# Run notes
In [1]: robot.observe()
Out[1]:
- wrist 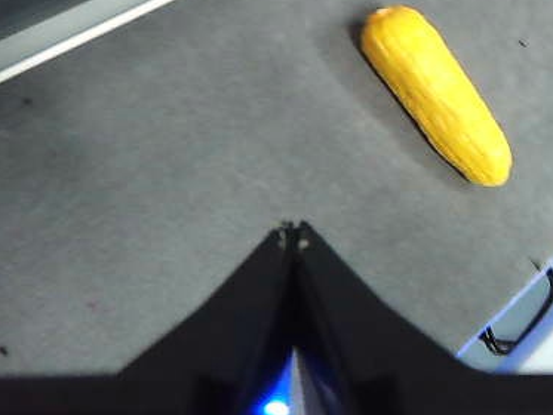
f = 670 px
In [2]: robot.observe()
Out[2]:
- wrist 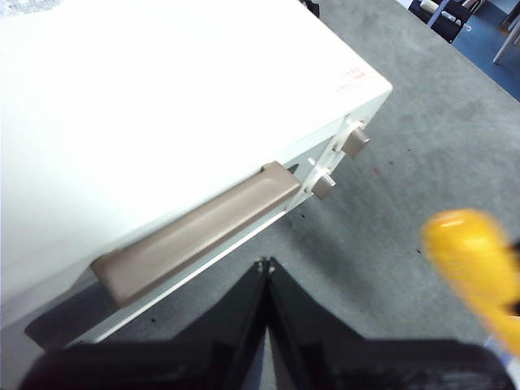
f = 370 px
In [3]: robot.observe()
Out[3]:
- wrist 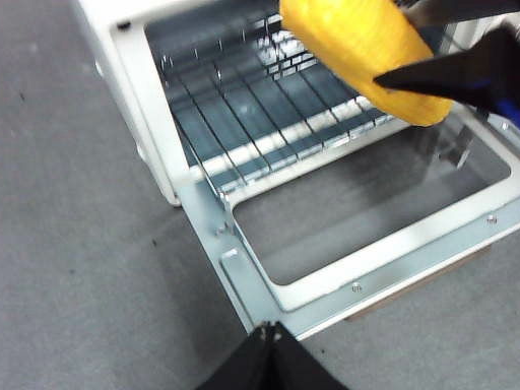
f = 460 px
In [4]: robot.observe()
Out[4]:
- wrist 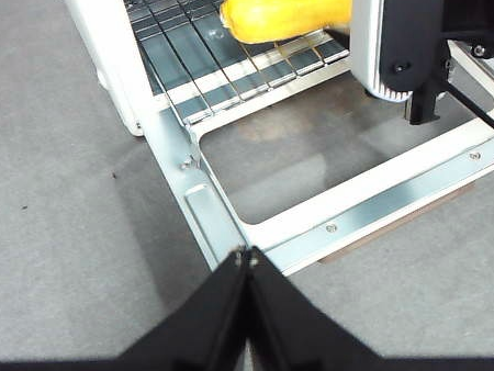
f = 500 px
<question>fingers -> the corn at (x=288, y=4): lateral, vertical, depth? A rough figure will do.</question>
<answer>Estimate: 3 cm to the right, 5 cm up and 23 cm forward.</answer>
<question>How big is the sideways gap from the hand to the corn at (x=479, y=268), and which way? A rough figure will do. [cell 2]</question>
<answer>13 cm to the right.</answer>
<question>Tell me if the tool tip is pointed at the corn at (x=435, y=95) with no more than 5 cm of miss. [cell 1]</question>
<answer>nope</answer>
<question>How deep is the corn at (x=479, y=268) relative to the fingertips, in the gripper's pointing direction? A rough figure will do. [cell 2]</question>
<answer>9 cm along the approach axis.</answer>
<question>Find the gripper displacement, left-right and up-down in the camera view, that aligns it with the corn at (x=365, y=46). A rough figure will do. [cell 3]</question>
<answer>Translate 6 cm to the right and 9 cm up.</answer>
